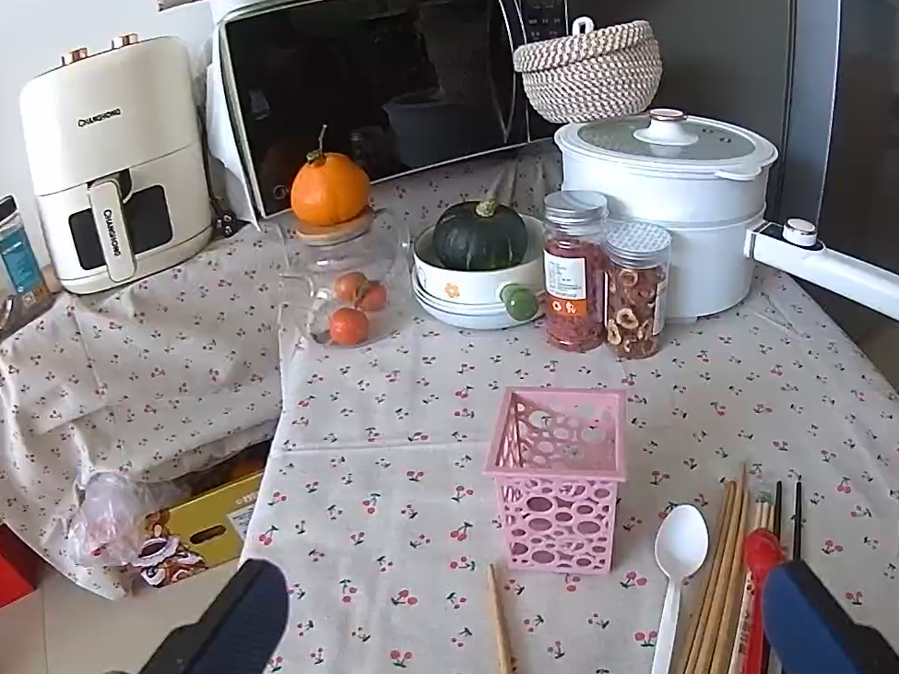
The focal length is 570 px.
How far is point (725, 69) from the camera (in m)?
0.664
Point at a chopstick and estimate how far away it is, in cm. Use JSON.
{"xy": [503, 643], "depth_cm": 32.0}
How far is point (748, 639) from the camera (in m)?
0.305
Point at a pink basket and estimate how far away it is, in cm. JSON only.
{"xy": [535, 472], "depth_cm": 30.0}
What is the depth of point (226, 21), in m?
0.427
